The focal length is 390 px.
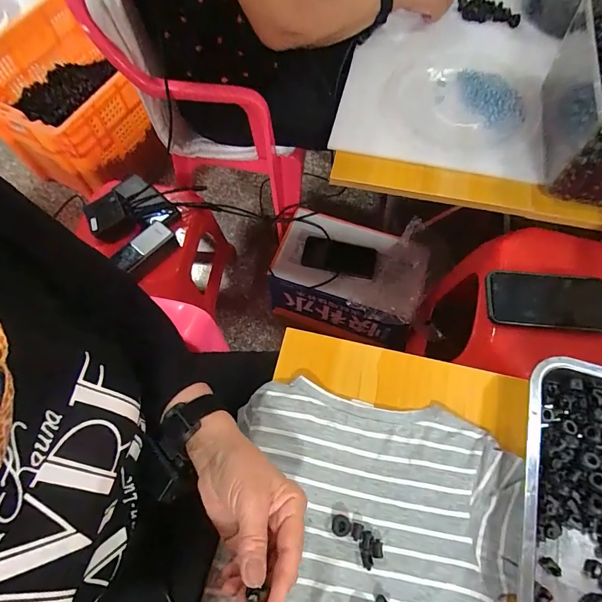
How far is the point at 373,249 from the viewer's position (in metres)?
0.910

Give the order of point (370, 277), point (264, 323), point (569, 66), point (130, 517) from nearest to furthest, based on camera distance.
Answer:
point (130, 517) → point (569, 66) → point (370, 277) → point (264, 323)

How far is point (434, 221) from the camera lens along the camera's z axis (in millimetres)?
921

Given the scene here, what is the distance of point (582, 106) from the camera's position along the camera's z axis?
1.765 feet

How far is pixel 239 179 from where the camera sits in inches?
48.82

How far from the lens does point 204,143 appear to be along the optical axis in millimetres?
825

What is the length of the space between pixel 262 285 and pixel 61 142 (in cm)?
60.5

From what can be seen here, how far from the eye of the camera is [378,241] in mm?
912

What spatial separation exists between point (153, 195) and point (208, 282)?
342 mm

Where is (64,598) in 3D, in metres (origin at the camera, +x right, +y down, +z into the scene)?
(-0.152, 0.191, 0.250)

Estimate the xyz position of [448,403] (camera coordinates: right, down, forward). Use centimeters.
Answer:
(15.6, 10.9, 41.5)

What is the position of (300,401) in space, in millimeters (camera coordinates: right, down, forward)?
(0, 105, 407)

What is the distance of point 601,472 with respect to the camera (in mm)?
365

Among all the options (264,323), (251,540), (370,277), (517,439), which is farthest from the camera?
(264,323)

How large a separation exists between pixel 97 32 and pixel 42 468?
686 mm

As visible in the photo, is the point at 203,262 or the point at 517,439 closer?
the point at 517,439

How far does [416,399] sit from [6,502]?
352mm

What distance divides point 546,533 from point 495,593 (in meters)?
0.070

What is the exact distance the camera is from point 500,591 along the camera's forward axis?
0.337 m

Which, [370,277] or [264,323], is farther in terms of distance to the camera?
[264,323]

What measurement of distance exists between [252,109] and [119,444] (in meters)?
0.615

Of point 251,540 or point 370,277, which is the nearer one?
point 251,540

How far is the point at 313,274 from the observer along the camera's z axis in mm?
876
